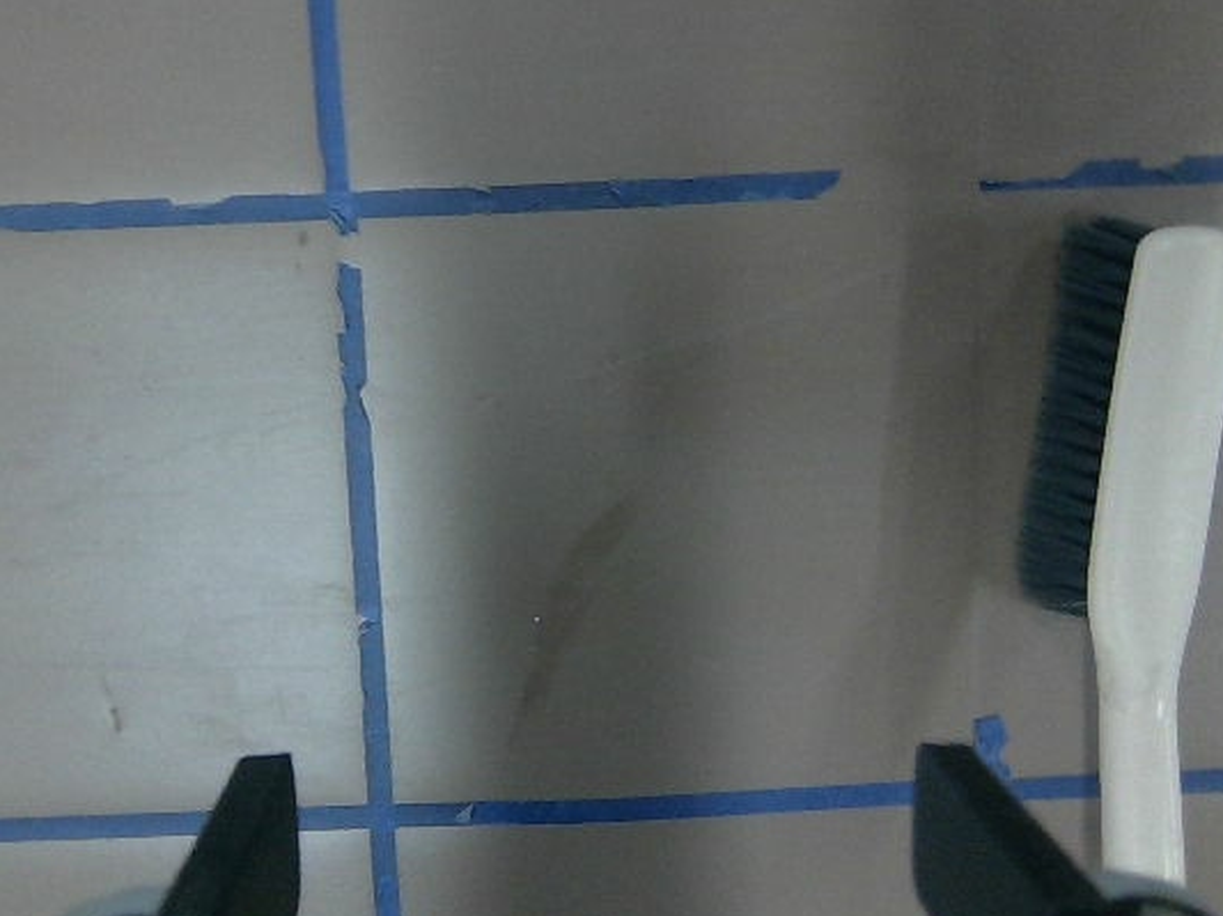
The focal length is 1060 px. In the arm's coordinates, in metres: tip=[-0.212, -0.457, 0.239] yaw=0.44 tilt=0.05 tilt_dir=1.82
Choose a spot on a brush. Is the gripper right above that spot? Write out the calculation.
Brush: pixel (1114, 536)
Going straight down, the gripper lands at: (547, 511)
Error right in the image ≈ 0.188 m
Error up in the image ≈ -0.003 m
Image right, in the arm's axes = (cos(yaw), sin(yaw)) = (cos(0.44), sin(0.44)) = (0.905, 0.426)
Image up, in the arm's axes = (-sin(yaw), cos(yaw)) = (-0.426, 0.905)
Move = error right × image right + error up × image up = 0.188 × (0.905, 0.426) + (-0.003) × (-0.426, 0.905) = (0.171, 0.077) m
Target = tip + move = (-0.212, -0.457) + (0.171, 0.077) = (-0.041, -0.380) m
Distance to move = √(0.171² + 0.077²) = 0.188 m
Lined up (within 0.02 m)? 0.188 ≥ 0.02, so no
